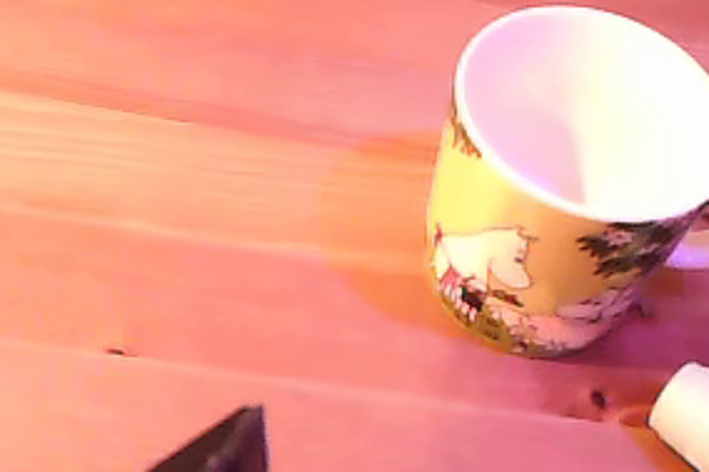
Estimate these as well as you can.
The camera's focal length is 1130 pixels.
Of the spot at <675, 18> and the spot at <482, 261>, the spot at <482, 261> is higher.
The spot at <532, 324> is 2.2 cm above the table.
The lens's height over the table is 29.6 cm.
